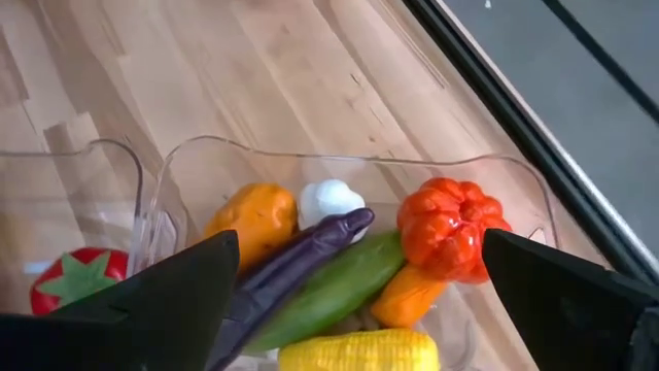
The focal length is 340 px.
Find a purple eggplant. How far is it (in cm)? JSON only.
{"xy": [262, 293], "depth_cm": 21.6}
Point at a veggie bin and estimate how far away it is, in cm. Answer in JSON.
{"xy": [213, 165], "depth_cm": 32.2}
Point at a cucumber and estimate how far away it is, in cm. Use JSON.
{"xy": [344, 283], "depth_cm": 25.8}
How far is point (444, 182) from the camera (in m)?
0.246
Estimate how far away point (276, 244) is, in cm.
25.2
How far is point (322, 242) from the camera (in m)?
0.229
